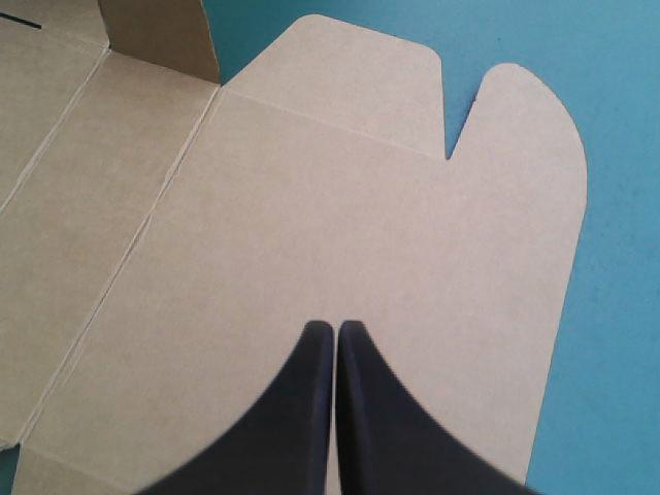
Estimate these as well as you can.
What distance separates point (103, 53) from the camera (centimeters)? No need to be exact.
41 cm.
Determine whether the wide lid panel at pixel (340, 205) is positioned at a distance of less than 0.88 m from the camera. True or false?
true
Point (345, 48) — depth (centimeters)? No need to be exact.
I'd estimate 41 cm.
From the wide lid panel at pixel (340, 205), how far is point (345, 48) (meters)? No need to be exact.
My estimate is 0.14 m.
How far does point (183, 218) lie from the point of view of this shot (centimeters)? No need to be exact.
36 cm from the camera.
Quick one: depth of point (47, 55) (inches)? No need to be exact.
About 16 in from the camera.
